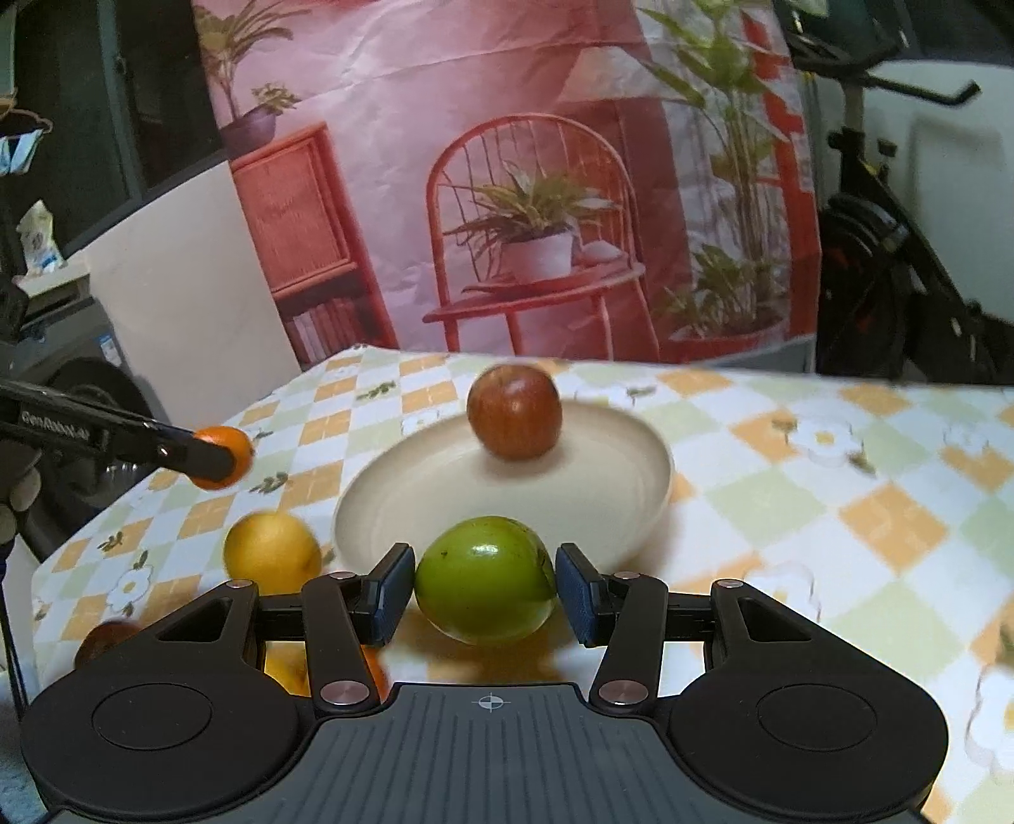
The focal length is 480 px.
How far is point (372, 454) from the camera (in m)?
0.391
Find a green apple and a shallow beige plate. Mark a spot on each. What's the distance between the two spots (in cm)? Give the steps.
Green apple: pixel (483, 579), depth ≈ 12.6 cm
Shallow beige plate: pixel (596, 493), depth ≈ 26.8 cm
Offset in the image plane ≈ 6.5 cm
Depth offset = 26.8 − 12.6 = 14.2 cm
Distance = √(offset in the image plane² + depth offset²) = √(6.5² + 14.2²) = 15.6 cm
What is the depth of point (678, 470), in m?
0.276
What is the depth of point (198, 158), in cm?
101.3
